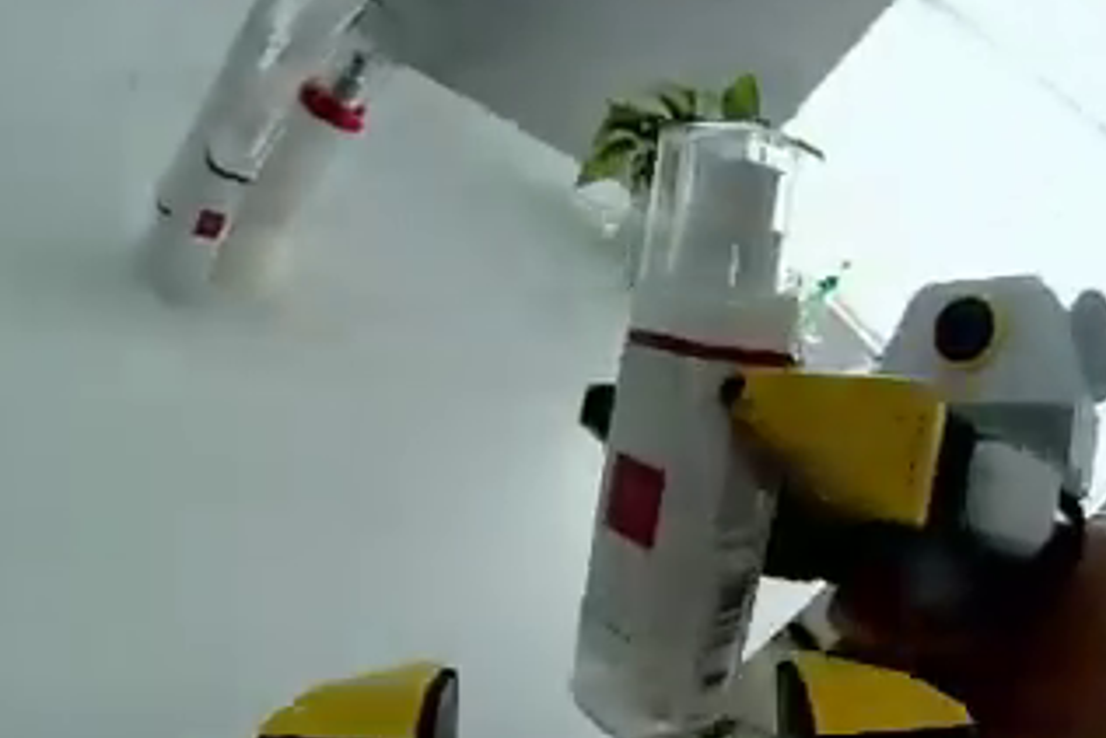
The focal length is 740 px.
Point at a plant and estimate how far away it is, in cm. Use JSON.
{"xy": [624, 148], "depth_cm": 122.4}
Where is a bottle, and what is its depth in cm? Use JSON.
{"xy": [680, 540], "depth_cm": 12.7}
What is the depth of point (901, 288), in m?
2.382
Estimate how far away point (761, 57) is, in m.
2.621
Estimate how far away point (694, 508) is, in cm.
12.7
